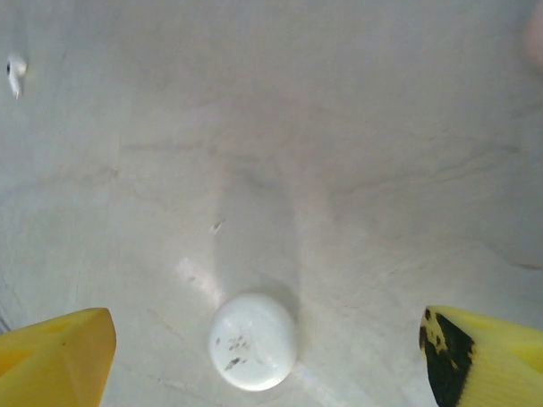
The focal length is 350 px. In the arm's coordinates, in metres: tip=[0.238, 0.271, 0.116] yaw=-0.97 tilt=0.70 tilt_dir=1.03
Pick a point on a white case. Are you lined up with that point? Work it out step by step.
White case: at (251, 341)
Where the gripper would land if it went straight down: (328, 288)
Offset right in the image ≈ -0.037 m
Offset up in the image ≈ -0.026 m
Image right, in the arm's axes = (cos(yaw), sin(yaw)) = (cos(-0.97), sin(-0.97)) = (0.565, -0.825)
Image up, in the arm's axes = (-sin(yaw), cos(yaw)) = (0.825, 0.565)
Move = offset right · image right + offset up · image up = -0.037 · (0.565, -0.825) + (-0.026) · (0.825, 0.565) = (-0.042, 0.016) m
Goal = tip + move = (0.238, 0.271) + (-0.042, 0.016) = (0.196, 0.287) m
Distance to move = √((-0.042)² + 0.016²) = 0.045 m
Lined up (within 0.02 m)? 0.045 ≥ 0.02, so no
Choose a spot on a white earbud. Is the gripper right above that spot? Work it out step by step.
White earbud: at (15, 73)
Where the gripper would land if it went straight down: (328, 288)
Offset right in the image ≈ -0.256 m
Offset up in the image ≈ 0.170 m
Image right, in the arm's axes = (cos(yaw), sin(yaw)) = (cos(-0.97), sin(-0.97)) = (0.565, -0.825)
Image up, in the arm's axes = (-sin(yaw), cos(yaw)) = (0.825, 0.565)
Move = offset right · image right + offset up · image up = -0.256 · (0.565, -0.825) + 0.170 · (0.825, 0.565) = (-0.004, 0.307) m
Goal = tip + move = (0.238, 0.271) + (-0.004, 0.307) = (0.234, 0.578) m
Distance to move = √((-0.004)² + 0.307²) = 0.307 m
Lined up (within 0.02 m)? 0.307 ≥ 0.02, so no
